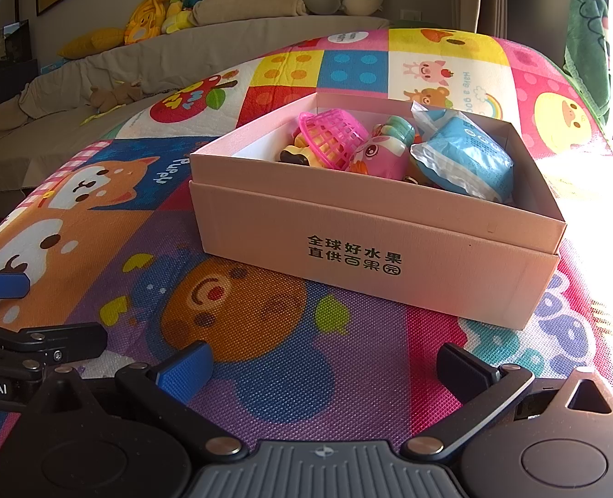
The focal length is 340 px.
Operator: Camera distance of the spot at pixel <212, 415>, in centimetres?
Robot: 12.9 cm
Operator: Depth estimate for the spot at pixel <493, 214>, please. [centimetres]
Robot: 13.2 cm
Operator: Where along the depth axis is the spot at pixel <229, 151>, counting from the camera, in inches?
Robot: 8.4 in
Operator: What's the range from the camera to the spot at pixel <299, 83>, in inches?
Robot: 17.9 in
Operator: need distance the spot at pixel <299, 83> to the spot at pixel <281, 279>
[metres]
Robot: 0.364 m
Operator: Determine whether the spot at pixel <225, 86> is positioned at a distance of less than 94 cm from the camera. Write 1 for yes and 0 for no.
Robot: 1
